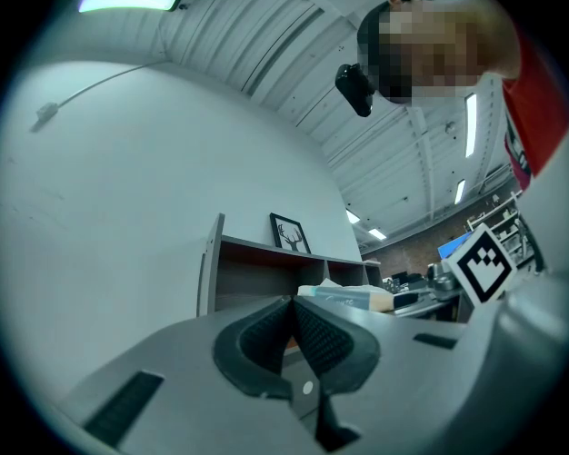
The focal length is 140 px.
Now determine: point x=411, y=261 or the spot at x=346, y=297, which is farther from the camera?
point x=411, y=261
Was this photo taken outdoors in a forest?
No, it's indoors.
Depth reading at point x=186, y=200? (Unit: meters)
0.354 m
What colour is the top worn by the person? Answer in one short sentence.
The person's top is red.
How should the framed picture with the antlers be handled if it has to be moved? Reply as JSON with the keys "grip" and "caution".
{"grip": "Hold the frame firmly by its edges", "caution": "Lift it gently, avoid pressing on the front, and keep it from tipping over"}
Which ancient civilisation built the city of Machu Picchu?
The Inca
